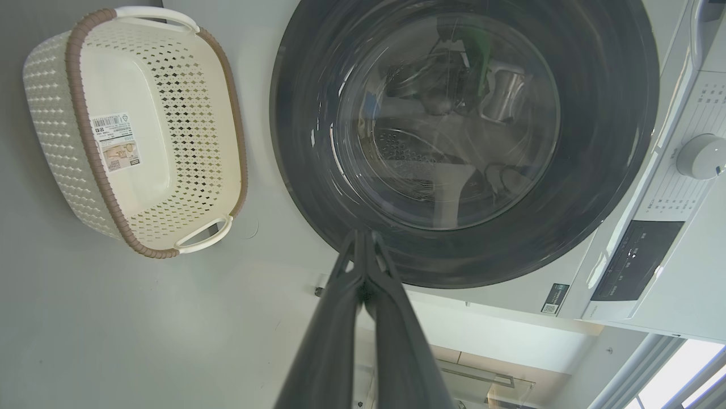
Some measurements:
Question: Compared with the point at x=215, y=41, is the point at x=486, y=25 farther from the camera? Answer yes or no.
Answer: no

Question: Estimate the camera's range to the point at x=292, y=153.
Answer: Depth: 16.5in.

Question: Estimate how far from the lens the point at x=313, y=178 is.
Answer: I'd say 17.2in.

Question: What depth does the camera see the point at x=245, y=233 at?
Answer: I'd estimate 21.4in.

Question: How far is the point at x=245, y=233 from the point at x=215, y=41?
Answer: Roughly 13.1in in a straight line.

